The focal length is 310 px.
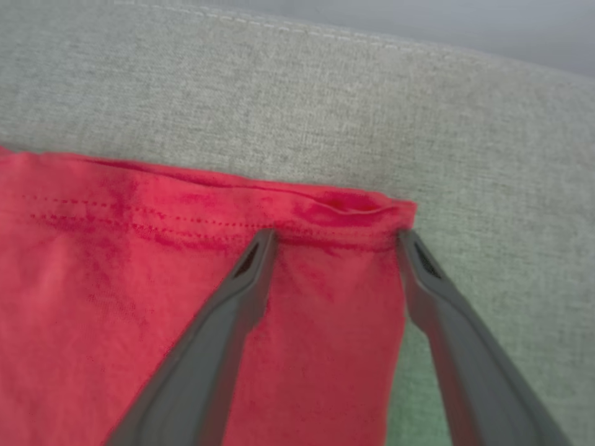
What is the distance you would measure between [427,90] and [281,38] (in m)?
0.07

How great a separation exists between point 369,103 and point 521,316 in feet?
0.33

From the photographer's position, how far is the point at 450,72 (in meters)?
0.12

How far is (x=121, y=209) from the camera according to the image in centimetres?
11.3

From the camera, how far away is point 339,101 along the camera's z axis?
0.408 ft

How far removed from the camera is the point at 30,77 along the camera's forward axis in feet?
0.45

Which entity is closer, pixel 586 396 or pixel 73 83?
pixel 586 396

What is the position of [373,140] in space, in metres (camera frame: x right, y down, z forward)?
(0.031, -0.034, 0.121)

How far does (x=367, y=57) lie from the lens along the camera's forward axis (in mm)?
129

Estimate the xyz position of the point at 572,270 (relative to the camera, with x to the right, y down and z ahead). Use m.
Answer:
(0.104, 0.018, 0.102)

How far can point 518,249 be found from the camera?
0.10 m

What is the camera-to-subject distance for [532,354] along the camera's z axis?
9.7cm

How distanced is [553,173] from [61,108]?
20.6cm

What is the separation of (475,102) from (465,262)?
2.73 inches

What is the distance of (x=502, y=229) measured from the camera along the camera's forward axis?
10.8cm

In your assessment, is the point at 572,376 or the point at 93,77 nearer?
the point at 572,376
